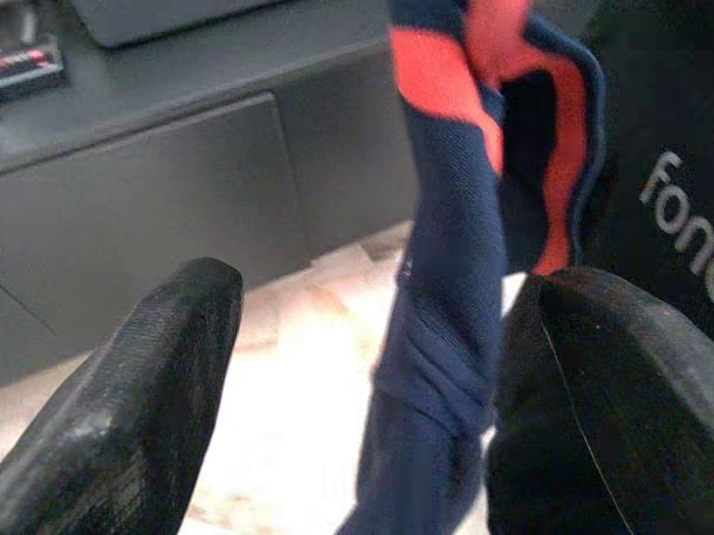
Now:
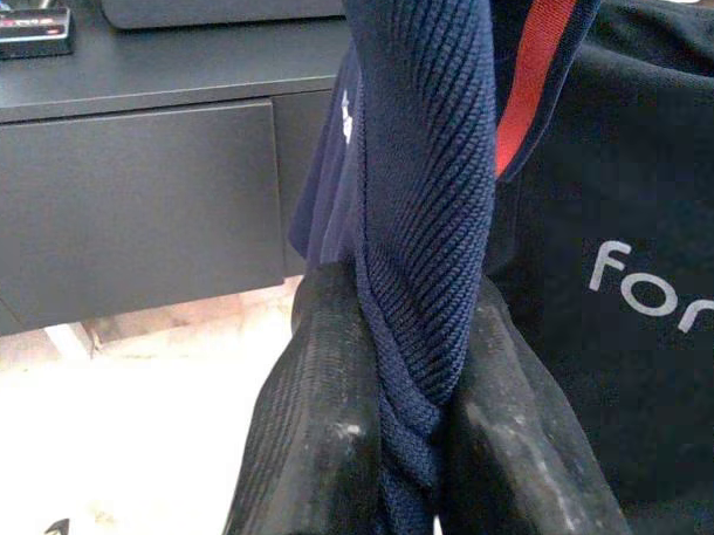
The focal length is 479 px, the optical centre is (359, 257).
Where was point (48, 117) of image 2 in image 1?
[60, 151]
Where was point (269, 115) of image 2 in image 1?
[272, 109]
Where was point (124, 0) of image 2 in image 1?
[105, 18]
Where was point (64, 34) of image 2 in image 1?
[57, 65]
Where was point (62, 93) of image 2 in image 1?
[68, 125]
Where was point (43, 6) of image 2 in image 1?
[28, 37]
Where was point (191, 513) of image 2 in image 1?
[263, 494]
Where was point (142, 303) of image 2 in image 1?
hidden
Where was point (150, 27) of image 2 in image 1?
[135, 40]
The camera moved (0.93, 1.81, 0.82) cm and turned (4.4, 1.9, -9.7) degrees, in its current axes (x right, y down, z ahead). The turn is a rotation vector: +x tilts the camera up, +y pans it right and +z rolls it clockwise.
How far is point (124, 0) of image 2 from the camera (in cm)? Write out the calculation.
In image 1: (105, 18)
Lens distortion: small
Without the rotation = (105, 18) rotated by (-4.4, -1.9, 9.7) degrees = (135, 19)
Shift in y = 19 - 0 = 19 px
Pixels from centre = 19 - 257 = -238 px
Depth = (focal length * move down - pixels from centre * move ahead) / shift = (479 * 1.81 - (-238) * 0.82) / 19 = (866.99 - (-195.16)) / 19 = 1062.15 / 19 = 55.9 cm
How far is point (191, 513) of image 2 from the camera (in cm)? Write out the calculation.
In image 1: (263, 494)
Lens distortion: small
Without the rotation = (263, 494) rotated by (-4.4, -1.9, 9.7) degrees = (198, 522)
Shift in y = 522 - 513 = 9 px, too small to triangulate
Depth by eye ~ 73.0 cm
